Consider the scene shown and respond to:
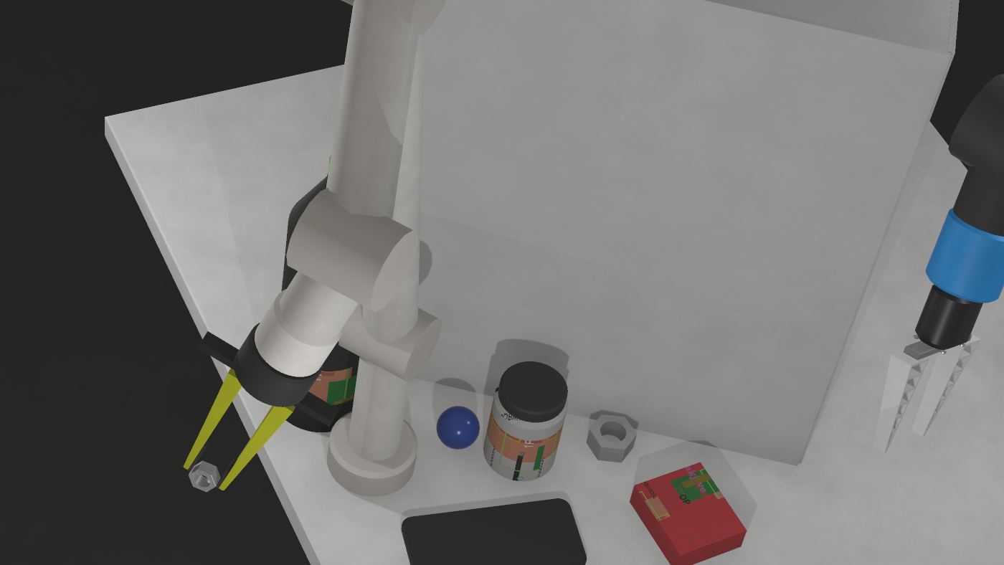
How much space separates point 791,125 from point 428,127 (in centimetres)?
30.5

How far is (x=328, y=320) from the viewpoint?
1594 millimetres

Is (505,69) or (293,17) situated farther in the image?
(293,17)

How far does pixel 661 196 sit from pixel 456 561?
0.374 meters

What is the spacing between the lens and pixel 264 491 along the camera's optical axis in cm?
302.4

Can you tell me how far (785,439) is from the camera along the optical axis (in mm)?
2183

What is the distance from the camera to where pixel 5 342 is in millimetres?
3129

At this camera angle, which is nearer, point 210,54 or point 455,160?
point 455,160

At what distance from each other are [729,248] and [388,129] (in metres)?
0.522

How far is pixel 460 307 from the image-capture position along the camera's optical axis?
2.133 meters

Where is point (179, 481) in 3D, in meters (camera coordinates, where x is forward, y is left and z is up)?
(3.017, 0.413, -0.255)

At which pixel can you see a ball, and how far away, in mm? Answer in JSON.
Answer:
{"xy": [457, 427], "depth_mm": 2139}

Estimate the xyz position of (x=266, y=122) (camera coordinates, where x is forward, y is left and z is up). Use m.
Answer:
(2.415, 0.241, 0.163)

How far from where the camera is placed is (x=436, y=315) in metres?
2.147

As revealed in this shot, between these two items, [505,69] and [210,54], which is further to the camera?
[210,54]

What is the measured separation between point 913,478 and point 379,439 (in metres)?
0.515

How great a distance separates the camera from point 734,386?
7.031 ft

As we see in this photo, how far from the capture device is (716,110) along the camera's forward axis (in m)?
1.904
